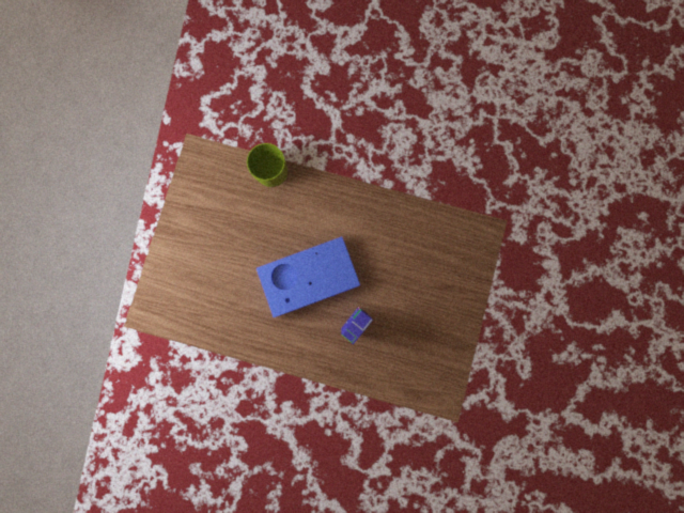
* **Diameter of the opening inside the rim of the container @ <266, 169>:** 5.7 centimetres
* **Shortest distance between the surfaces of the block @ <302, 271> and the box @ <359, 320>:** 3.3 centimetres
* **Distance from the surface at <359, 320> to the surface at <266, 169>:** 29.8 centimetres
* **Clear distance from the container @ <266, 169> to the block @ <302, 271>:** 12.1 centimetres
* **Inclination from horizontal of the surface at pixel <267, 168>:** 0 deg
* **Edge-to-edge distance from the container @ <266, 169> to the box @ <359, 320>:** 24.4 centimetres
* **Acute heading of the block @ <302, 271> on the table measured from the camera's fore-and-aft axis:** 70 deg
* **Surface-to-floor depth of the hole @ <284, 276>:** 1.0 centimetres
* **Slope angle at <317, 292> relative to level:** 0 deg
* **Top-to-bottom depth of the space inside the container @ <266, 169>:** 4.2 centimetres
